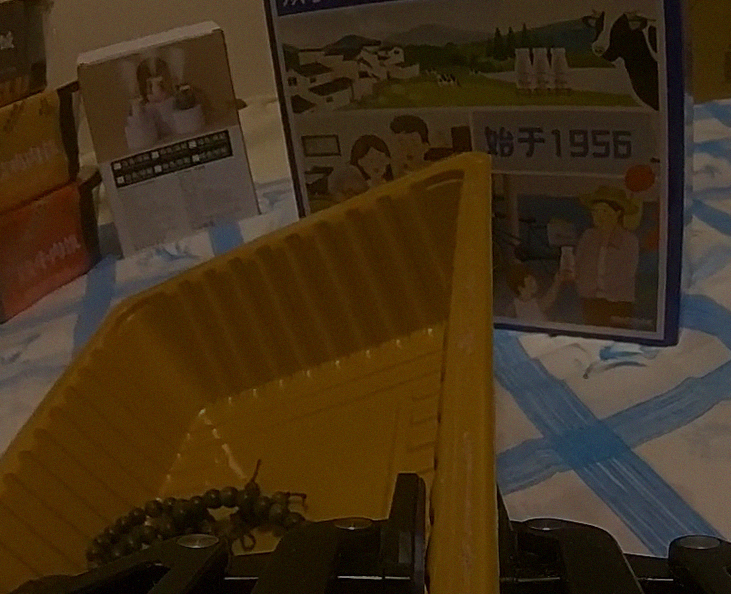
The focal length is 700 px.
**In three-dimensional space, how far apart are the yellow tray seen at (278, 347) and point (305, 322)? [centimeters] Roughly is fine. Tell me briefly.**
approx 2 centimetres

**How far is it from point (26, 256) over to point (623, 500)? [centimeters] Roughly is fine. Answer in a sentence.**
They're about 50 centimetres apart.

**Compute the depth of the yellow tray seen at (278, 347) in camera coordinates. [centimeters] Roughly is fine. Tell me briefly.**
Approximately 31 centimetres.

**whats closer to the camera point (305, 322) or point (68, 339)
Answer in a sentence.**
Point (305, 322) is the nearer one.

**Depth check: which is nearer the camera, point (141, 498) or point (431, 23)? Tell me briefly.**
Should be point (141, 498).

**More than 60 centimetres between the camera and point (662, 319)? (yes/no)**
No.

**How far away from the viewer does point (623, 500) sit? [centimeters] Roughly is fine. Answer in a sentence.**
The camera is 25 centimetres from point (623, 500).

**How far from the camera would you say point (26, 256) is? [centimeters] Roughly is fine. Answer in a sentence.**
I'd estimate 55 centimetres.

